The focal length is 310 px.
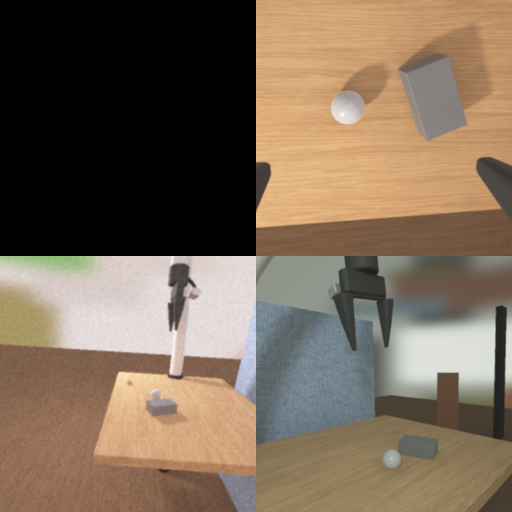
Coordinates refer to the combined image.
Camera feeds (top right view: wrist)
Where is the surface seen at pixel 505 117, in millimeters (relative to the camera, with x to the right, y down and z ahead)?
(177, -16, 474)

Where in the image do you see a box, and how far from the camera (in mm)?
[433,96], 396 mm

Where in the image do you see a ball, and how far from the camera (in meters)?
[348,107], 0.371 meters

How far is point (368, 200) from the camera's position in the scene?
46.8 centimetres

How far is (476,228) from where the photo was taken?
1.381 m

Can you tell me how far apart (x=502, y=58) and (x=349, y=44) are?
0.699ft

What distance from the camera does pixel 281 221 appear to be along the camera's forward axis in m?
0.447

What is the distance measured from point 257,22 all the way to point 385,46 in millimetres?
159

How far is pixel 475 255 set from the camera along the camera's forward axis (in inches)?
56.31

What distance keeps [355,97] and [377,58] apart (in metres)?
0.063

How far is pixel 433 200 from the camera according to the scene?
49.4 cm

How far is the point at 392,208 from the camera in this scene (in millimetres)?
482

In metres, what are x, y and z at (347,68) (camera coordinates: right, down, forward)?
(-0.047, -0.077, 0.397)

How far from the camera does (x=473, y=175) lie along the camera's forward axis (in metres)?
0.495

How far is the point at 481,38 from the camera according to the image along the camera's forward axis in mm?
426
